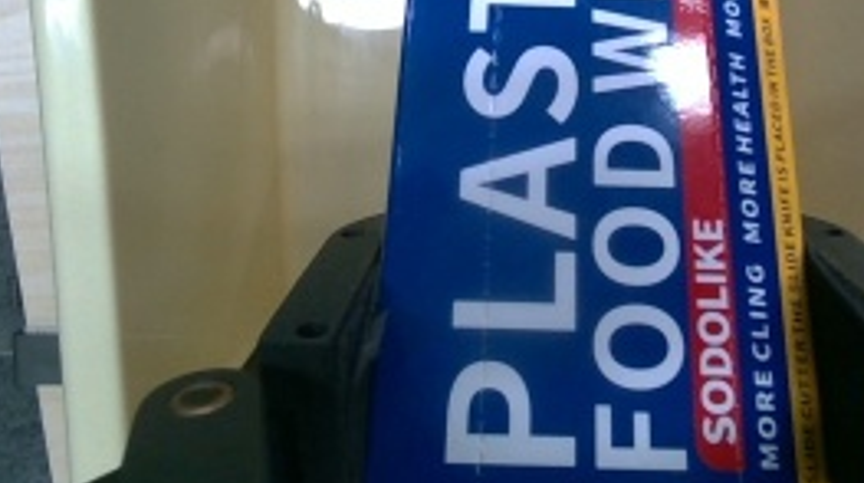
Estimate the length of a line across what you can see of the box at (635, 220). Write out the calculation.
True size ≈ 5.3 cm
Edge pixels: (386, 220), (799, 220)
Size in the image = 799 − 386 = 413 px
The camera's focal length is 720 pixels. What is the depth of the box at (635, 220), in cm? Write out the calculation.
Depth = focal length × true size / size in the image = 720 × 5.3 / 413 = 9.2 cm
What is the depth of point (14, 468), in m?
0.958
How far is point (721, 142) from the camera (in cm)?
9.4
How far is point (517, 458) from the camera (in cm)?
8.0
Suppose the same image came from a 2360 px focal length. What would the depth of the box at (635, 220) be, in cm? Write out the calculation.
Depth = focal length × true size / size in the image = 2360 × 5.3 / 413 = 30.3 cm
